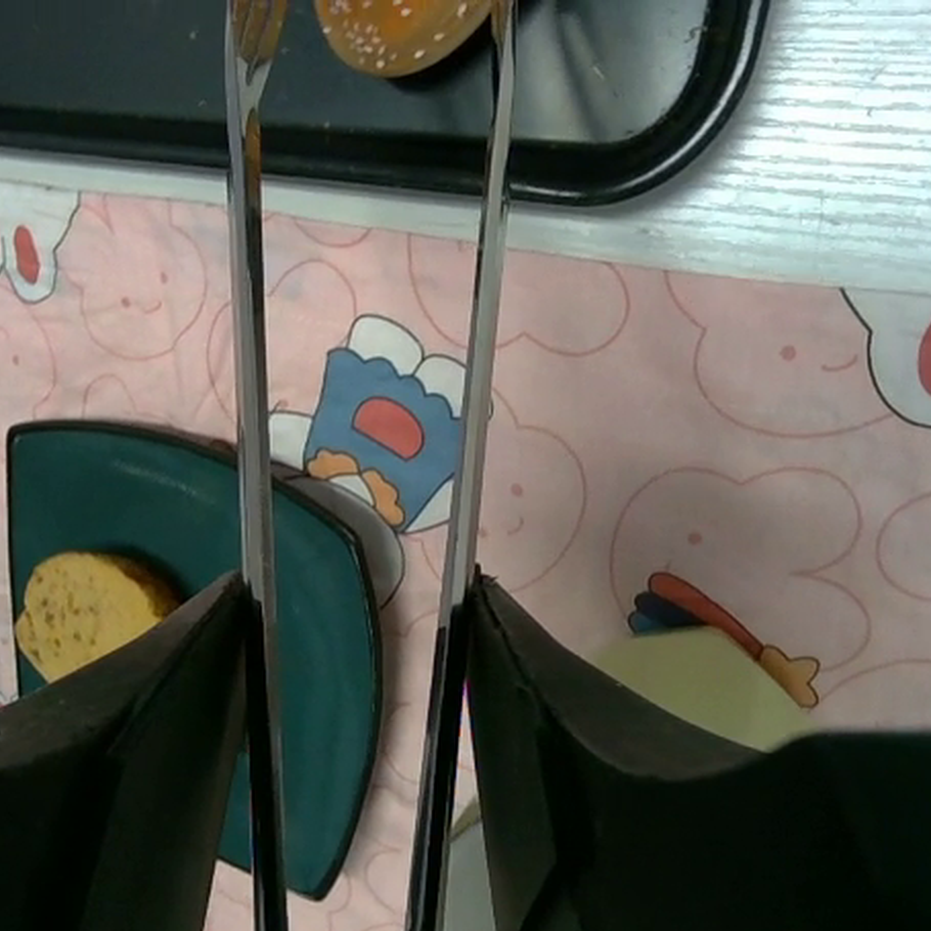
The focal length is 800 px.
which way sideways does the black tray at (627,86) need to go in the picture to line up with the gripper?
left
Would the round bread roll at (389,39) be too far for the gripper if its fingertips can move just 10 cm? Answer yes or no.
yes
